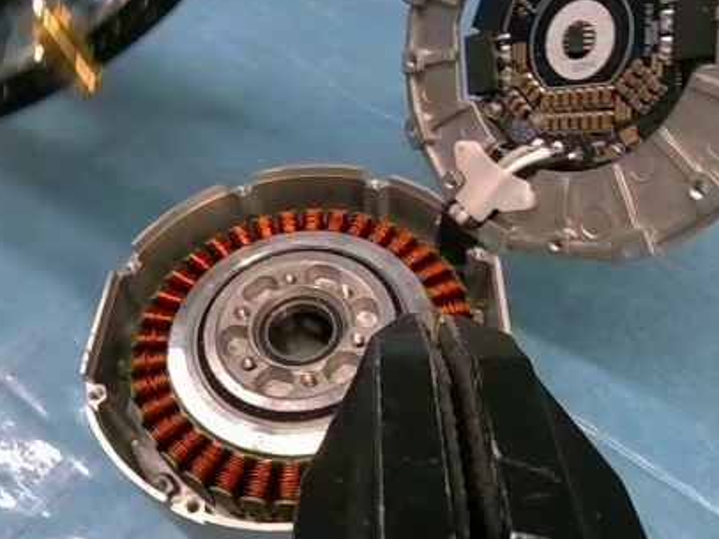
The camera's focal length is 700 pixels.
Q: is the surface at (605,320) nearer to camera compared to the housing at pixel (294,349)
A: nope
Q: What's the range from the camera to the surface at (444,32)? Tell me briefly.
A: I'd say 16.9 cm.
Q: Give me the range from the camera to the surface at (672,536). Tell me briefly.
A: It's 15.8 cm away.
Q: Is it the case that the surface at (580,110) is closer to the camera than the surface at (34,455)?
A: yep
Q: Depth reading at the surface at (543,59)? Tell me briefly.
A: That's 15.5 cm.
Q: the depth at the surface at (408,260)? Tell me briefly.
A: About 16.8 cm.
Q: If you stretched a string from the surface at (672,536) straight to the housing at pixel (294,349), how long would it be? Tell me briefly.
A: It comes to 9.6 cm.
